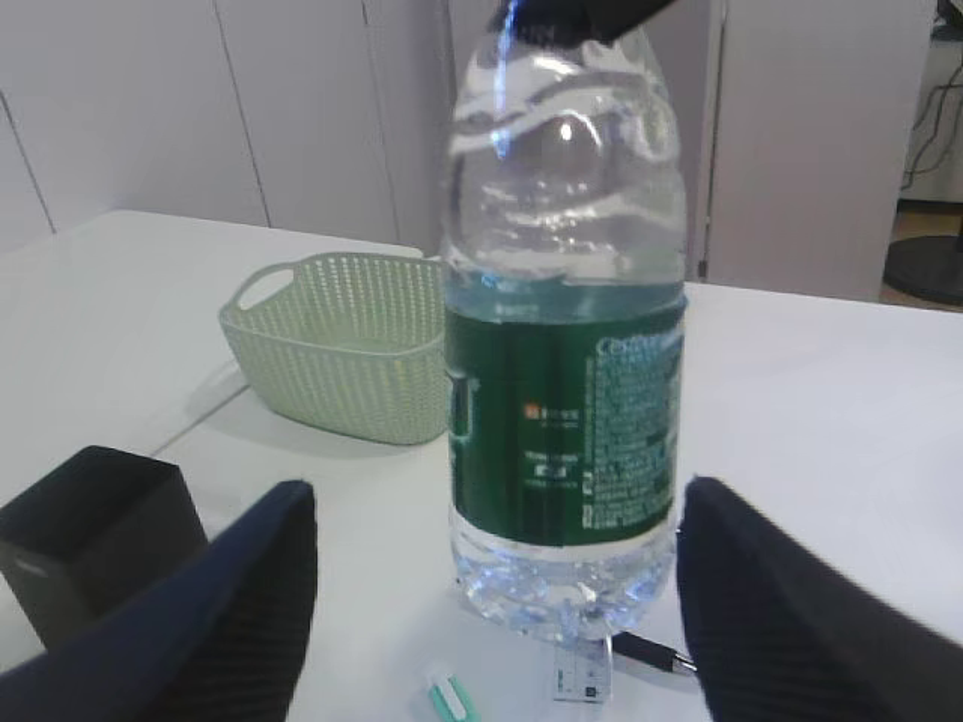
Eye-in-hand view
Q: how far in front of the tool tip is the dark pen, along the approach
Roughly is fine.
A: 8 inches
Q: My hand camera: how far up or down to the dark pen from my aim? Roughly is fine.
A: Down 9 inches
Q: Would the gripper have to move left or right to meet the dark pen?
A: Right
